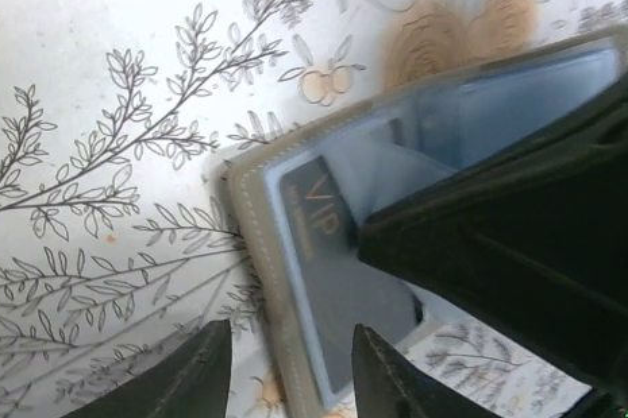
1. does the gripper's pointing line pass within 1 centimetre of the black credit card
no
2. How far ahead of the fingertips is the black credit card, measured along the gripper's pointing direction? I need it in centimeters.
3.0 centimetres
